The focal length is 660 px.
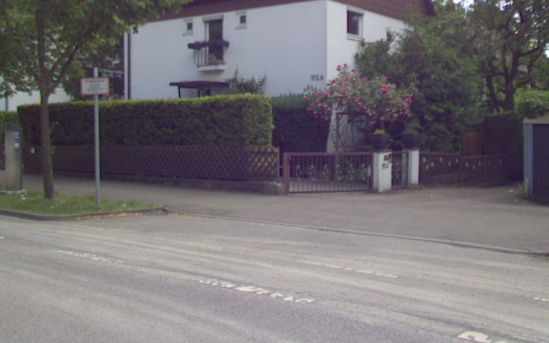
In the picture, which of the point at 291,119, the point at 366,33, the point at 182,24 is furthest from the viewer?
the point at 182,24

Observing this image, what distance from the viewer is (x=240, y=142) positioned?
52.4ft

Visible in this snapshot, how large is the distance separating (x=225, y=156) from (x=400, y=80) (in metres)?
6.97

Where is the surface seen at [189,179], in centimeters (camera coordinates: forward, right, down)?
(1731, -217, 17)

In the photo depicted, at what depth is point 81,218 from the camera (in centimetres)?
1259

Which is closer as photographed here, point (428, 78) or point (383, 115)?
point (383, 115)

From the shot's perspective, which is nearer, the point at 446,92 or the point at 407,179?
the point at 407,179

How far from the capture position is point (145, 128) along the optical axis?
60.8 feet

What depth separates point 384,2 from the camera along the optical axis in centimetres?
2458

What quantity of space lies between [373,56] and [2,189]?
11.7 m

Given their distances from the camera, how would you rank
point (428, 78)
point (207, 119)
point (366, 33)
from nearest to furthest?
point (207, 119) < point (428, 78) < point (366, 33)

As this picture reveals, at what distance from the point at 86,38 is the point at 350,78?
8144mm

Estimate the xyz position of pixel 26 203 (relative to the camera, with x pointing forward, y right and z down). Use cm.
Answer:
(1442, -526, 66)

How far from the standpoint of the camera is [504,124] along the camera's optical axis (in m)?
24.6

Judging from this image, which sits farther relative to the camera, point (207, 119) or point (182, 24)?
point (182, 24)

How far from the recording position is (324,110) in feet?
62.4

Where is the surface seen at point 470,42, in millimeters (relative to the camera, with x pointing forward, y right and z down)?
(25725, 7743, -4948)

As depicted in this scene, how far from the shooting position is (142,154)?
18.7 m

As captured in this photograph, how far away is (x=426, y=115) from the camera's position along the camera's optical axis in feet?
67.6

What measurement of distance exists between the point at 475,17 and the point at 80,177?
661 inches

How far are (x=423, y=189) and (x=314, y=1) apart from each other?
7.50 metres

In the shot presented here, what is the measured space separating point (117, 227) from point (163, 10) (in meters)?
5.80

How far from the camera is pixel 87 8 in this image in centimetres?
1386
